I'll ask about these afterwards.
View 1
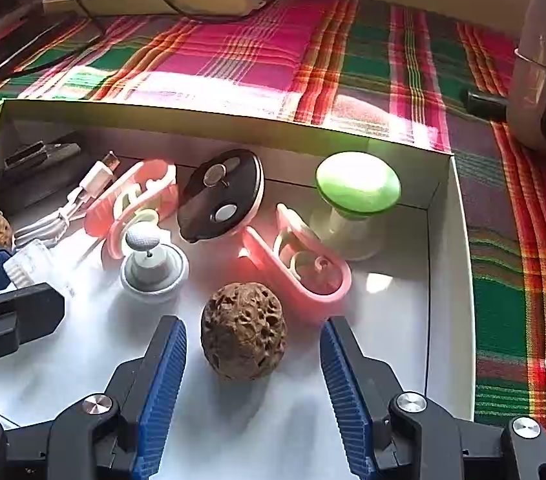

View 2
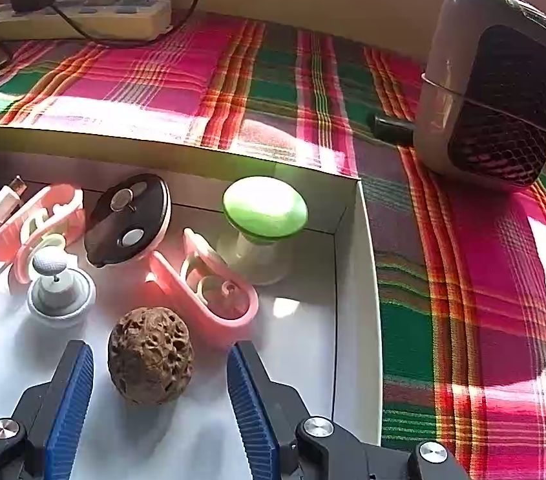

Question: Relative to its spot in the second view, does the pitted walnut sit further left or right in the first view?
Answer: right

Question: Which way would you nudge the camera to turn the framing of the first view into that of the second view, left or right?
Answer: right

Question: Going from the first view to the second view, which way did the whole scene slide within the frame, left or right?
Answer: left

